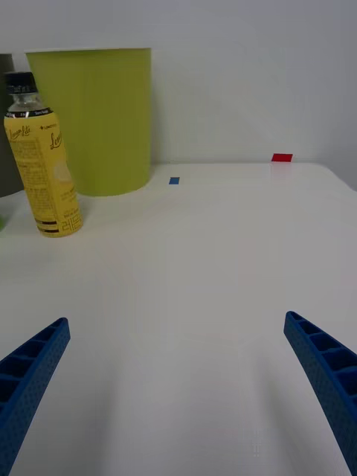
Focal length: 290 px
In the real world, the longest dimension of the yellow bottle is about 8.1in.
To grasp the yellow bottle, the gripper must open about 2.5in.
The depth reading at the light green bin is 18.0in.
